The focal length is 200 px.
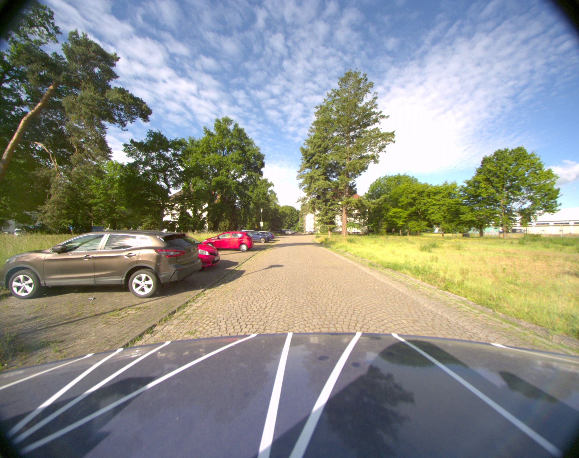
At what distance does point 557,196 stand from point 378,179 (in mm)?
43447

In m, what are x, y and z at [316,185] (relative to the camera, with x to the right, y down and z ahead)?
(4.40, -7.65, 34.23)

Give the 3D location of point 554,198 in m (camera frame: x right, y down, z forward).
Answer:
(27.23, -3.32, 20.96)

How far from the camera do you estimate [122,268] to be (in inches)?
180

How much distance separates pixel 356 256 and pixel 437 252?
6.56m

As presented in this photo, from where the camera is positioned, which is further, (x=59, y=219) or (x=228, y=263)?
(x=59, y=219)

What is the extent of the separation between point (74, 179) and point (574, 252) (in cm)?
3923

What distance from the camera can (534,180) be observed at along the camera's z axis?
2262cm

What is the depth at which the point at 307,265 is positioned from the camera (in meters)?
9.48

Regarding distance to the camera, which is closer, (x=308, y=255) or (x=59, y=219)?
(x=308, y=255)

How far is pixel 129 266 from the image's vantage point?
15.2 ft

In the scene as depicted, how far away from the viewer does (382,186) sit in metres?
56.2

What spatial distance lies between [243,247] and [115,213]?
4634 cm

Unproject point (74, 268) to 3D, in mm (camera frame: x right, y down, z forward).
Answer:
(-4977, 857, 4669)

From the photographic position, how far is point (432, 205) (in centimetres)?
3642

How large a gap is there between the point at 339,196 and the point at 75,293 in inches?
1551

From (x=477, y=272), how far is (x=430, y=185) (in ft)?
126

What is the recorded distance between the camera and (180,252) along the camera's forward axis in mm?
5230

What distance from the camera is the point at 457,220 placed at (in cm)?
3231

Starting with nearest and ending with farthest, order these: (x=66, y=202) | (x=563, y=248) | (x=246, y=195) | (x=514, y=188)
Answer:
(x=563, y=248) < (x=66, y=202) < (x=514, y=188) < (x=246, y=195)

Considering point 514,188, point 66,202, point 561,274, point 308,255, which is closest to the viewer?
point 561,274

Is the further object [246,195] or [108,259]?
[246,195]

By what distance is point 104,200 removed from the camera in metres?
48.7
